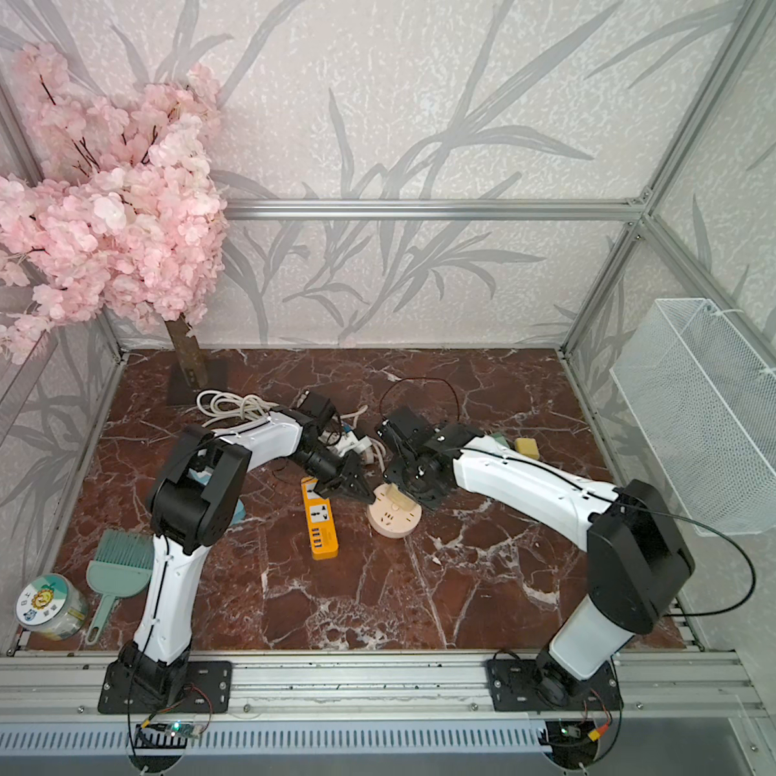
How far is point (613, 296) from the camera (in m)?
1.100
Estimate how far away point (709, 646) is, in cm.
83.3
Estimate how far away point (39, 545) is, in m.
0.949
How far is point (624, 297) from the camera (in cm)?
106.4
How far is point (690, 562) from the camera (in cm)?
48.3
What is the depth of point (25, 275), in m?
0.702
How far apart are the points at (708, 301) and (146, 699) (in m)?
1.077
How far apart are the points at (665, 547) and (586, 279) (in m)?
0.819
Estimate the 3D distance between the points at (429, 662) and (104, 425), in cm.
83.1
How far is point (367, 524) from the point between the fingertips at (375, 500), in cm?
6.6
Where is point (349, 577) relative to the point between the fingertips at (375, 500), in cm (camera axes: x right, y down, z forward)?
-5.0, 13.5, -2.4
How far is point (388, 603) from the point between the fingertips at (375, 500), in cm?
17.7
